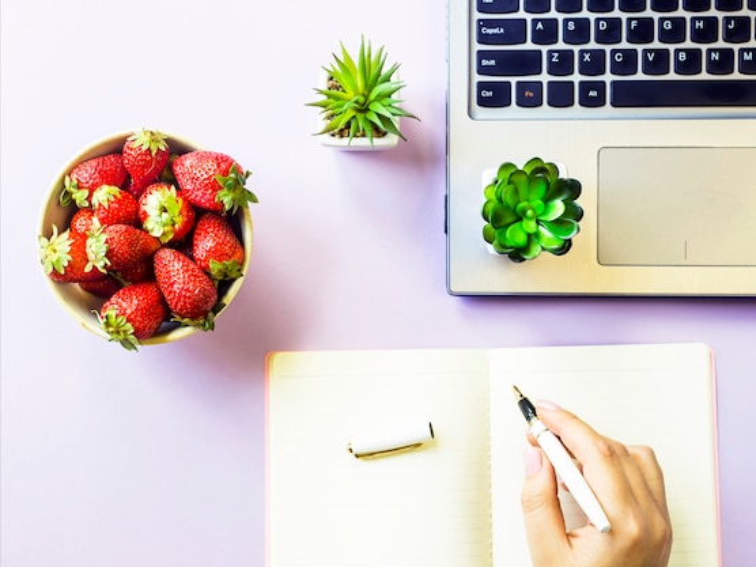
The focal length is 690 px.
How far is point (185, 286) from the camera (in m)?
0.50
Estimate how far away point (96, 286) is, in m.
0.53
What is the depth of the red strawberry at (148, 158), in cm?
50.8
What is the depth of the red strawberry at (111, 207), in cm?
49.4
